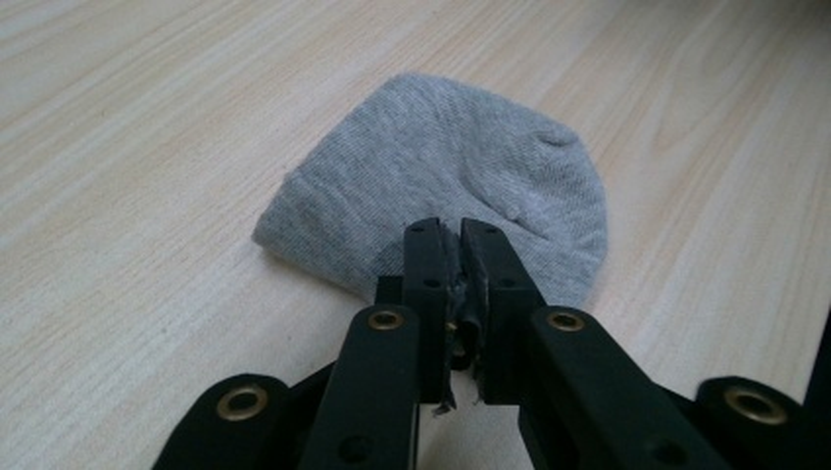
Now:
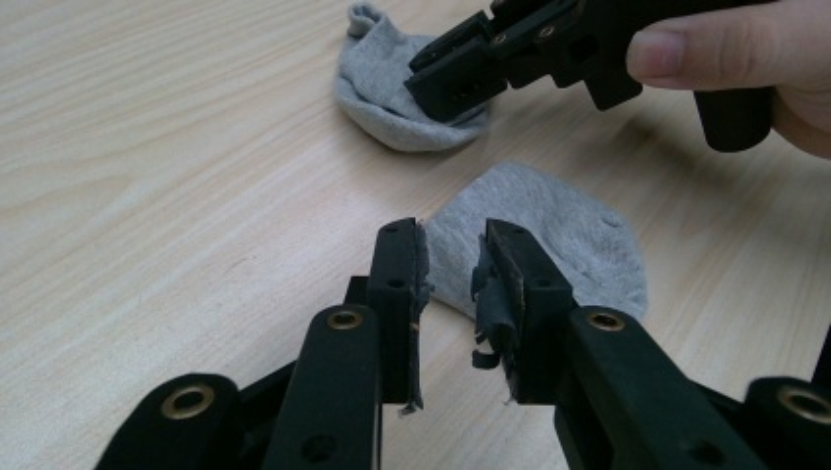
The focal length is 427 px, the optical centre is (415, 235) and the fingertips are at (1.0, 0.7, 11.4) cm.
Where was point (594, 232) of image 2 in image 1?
[529, 158]
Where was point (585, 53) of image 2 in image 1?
out of view
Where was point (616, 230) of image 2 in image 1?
[561, 150]
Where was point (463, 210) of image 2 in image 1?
[341, 154]
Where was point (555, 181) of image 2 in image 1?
[474, 91]
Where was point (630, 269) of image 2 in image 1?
[584, 202]
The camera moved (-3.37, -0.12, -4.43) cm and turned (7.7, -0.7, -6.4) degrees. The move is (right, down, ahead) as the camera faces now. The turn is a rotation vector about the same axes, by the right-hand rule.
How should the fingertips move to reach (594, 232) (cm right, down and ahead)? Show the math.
Match in image 1: (529, 158)
Lens distortion: small
With the camera's turn undone = (529, 158) rotated by (-7.7, 0.7, 6.4) degrees = (538, 229)
Disparity in x = 538 - 594 = -56 px
Pixels from centre = 538 - 415 = 123 px
Depth = (focal length * move right - pixels from centre * move ahead) / disparity = (427 * (-3.37) - 123 * (-4.43)) / (-56) = (-1438.99 - (-544.89)) / (-56) = -894.1 / (-56) = 16.0 cm
Right of the camera = (x - centre x) * depth / focal length = (594 - 415) * 16.0 / 427 = 6.7 cm
Down from the camera = (y - centre y) * depth / focal length = (232 - 235) * 16.0 / 427 = -0.1 cm
From the fingertips = (right, down, depth) - fingertips = (6.7, -0.1, 16.0) - (1.0, 0.7, 11.4) = (5.7, -0.8, 4.6) cm
Is that point where the fingertips would close? no
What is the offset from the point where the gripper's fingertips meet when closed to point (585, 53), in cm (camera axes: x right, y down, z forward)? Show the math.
Match in image 1: out of view, so can't triangulate
Depth ≈ 15.1 cm
Right of the camera = (x - centre x) * depth / focal length = (585 - 415) * 15.1 / 427 = 6.0 cm
Down from the camera = (y - centre y) * depth / focal length = (53 - 235) * 15.1 / 427 = -6.4 cm
From the fingertips = (right, down, depth) - fingertips = (6.0, -6.4, 15.1) - (1.0, 0.7, 11.4) = (5.0, -7.1, 3.7) cm
Is that point where the fingertips would close? no
